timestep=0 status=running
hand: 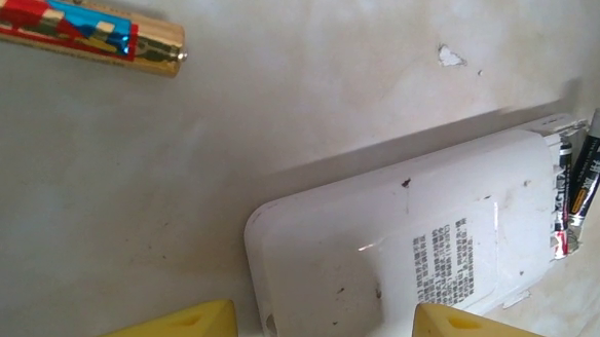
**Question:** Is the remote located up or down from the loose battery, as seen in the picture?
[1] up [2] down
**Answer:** [2] down

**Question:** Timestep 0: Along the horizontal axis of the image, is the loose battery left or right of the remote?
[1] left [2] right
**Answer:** [1] left

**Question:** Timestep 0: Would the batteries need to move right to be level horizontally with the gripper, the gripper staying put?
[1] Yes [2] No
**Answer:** [2] No

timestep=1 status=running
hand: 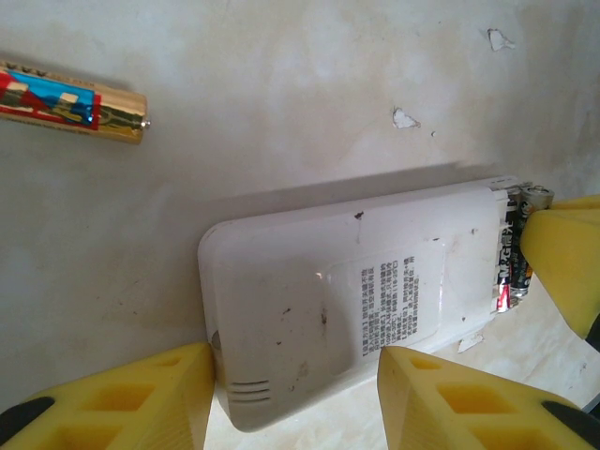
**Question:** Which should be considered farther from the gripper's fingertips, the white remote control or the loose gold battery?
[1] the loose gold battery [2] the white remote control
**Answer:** [1] the loose gold battery

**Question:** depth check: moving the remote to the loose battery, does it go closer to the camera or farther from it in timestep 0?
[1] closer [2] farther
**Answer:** [1] closer

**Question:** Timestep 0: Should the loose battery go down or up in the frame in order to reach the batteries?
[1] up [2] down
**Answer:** [2] down

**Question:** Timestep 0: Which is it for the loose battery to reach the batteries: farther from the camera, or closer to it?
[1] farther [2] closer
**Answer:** [1] farther

